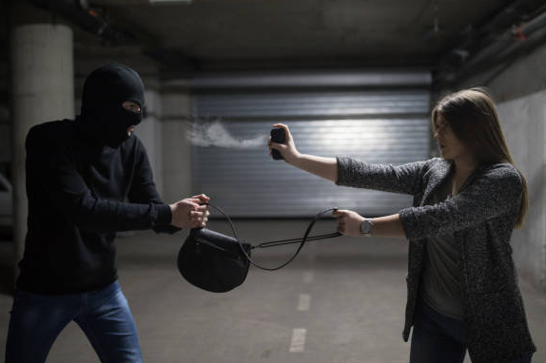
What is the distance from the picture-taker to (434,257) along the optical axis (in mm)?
1602

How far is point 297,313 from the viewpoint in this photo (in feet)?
13.3

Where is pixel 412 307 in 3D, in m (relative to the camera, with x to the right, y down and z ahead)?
(0.55, 0.50, 1.65)

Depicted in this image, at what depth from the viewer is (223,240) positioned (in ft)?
5.47

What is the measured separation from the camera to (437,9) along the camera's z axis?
6236 millimetres

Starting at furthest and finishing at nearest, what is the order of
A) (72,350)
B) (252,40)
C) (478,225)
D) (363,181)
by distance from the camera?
(252,40) > (72,350) > (363,181) > (478,225)

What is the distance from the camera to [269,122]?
9.63 metres

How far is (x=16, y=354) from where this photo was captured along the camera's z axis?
1.51 metres

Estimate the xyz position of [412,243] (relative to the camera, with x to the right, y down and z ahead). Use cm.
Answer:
(57, 25, 168)

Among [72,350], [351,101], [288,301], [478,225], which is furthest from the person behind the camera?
[351,101]

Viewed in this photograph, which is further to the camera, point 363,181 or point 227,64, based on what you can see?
point 227,64

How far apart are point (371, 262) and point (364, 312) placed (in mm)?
1985

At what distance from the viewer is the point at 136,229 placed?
4.91 ft

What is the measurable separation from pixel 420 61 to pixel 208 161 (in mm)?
5311

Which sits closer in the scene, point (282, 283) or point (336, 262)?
point (282, 283)

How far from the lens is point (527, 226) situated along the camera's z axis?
497 cm

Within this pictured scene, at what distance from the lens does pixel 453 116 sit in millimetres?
1441

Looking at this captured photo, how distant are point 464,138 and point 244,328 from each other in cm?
284

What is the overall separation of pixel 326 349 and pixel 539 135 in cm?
345

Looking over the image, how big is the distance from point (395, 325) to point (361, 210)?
5773mm

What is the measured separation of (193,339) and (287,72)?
7.23m

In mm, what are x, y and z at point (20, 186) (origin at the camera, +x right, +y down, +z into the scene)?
(-2843, 59, 4742)

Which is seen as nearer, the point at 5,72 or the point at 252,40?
the point at 252,40
